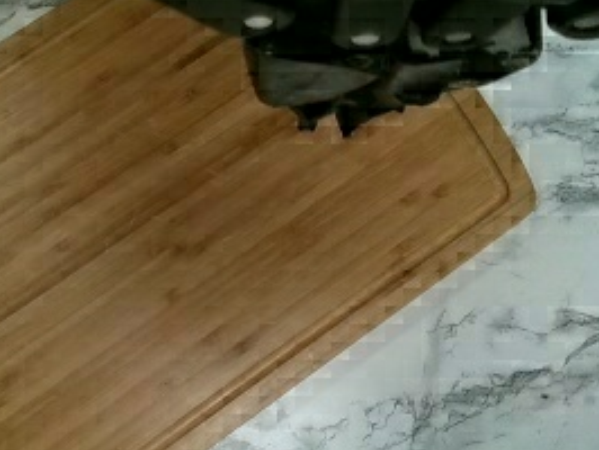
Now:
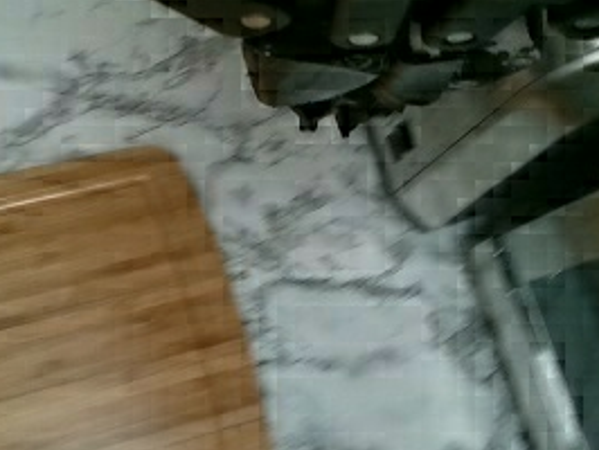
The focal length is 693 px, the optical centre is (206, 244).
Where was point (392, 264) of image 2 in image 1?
out of view
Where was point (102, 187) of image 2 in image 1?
out of view
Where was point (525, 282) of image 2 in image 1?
out of view
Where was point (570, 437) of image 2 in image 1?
out of view
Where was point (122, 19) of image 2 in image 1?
out of view
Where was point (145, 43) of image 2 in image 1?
out of view
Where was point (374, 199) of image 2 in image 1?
out of view
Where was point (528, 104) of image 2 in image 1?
out of view
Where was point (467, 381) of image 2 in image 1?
out of view
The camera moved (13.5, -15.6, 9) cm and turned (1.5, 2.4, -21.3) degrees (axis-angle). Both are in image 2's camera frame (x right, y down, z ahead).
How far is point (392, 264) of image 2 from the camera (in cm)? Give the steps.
Match in image 1: out of view, so can't triangulate
Estimated depth ≈ 42.5 cm
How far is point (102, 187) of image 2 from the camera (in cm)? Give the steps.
Match in image 1: out of view, so can't triangulate
Estimated depth ≈ 40.0 cm
